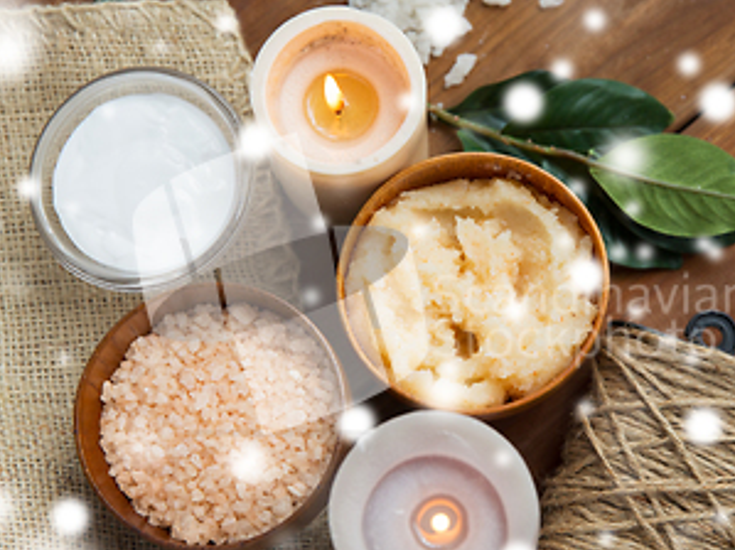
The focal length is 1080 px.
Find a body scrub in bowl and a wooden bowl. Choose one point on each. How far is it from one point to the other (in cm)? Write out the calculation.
Body scrub in bowl: pixel (212, 421), depth ≈ 37.7 cm
Wooden bowl: pixel (468, 173), depth ≈ 39.1 cm
Gap across the image ≈ 12.6 cm
Depth gap = 39.1 − 37.7 = 1.4 cm
Distance = √(gap across the image² + depth gap²) = √(12.6² + 1.4²) = 12.7 cm
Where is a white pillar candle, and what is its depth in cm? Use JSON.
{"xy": [436, 521], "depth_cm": 36.8}
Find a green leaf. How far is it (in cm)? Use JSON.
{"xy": [679, 185], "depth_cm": 40.9}
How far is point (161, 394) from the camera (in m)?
0.379
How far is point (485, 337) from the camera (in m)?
0.369
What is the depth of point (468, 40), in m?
0.439
